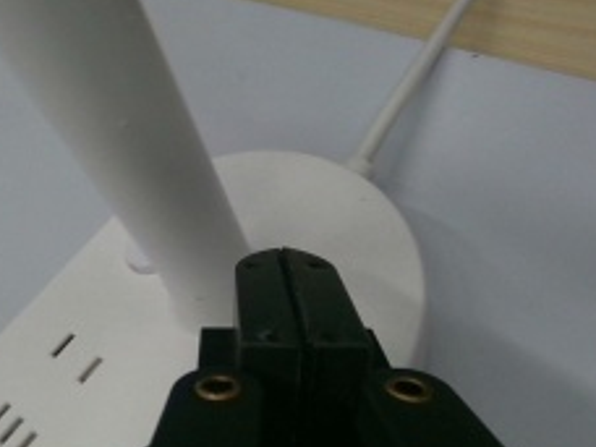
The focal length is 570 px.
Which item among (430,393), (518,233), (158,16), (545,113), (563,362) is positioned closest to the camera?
(430,393)

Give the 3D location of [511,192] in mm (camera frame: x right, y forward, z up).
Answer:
(63, 183, 9)

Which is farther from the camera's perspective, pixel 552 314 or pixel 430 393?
pixel 552 314

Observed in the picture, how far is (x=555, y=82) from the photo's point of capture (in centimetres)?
20.5

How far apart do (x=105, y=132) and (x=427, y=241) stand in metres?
0.117

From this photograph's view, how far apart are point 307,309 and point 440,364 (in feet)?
0.278

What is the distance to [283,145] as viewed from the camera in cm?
21.1

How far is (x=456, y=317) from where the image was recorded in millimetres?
162

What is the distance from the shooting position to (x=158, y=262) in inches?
4.63

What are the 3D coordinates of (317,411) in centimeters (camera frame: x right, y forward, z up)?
(0.2, 7.5, -2.5)

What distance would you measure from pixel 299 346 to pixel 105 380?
8.0cm

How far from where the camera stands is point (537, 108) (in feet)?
0.656

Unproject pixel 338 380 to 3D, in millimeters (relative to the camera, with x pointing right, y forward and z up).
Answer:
(5, 75, -21)

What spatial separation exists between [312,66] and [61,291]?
0.135 metres

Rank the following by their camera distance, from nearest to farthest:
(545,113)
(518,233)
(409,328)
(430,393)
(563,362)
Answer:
1. (430,393)
2. (409,328)
3. (563,362)
4. (518,233)
5. (545,113)

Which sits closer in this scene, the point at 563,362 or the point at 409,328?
the point at 409,328

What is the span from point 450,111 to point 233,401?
16.4cm

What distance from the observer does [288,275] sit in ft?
0.313

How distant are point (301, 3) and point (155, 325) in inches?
7.05

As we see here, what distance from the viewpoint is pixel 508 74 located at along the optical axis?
21.1cm

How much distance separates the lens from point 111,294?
150 millimetres

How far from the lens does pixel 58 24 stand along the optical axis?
7.3cm

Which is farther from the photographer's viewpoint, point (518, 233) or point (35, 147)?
point (35, 147)
